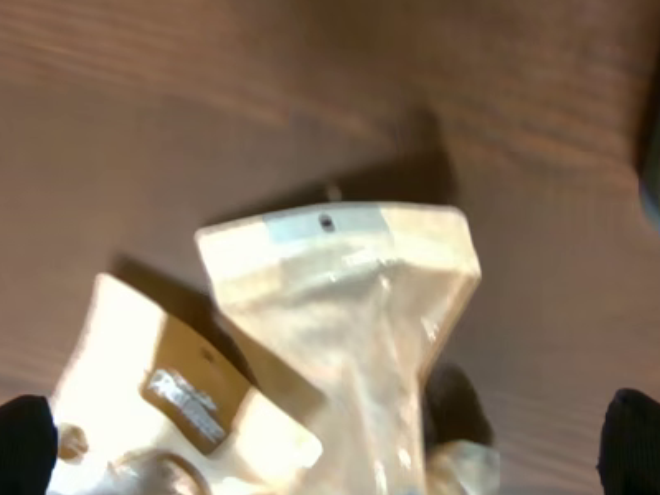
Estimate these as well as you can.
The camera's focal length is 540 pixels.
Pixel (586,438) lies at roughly 0.331 metres from the camera.
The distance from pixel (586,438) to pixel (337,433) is 0.153 metres.
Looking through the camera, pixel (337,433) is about 0.295 metres away.
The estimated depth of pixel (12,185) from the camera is 0.320 metres.
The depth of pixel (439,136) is 0.317 metres.
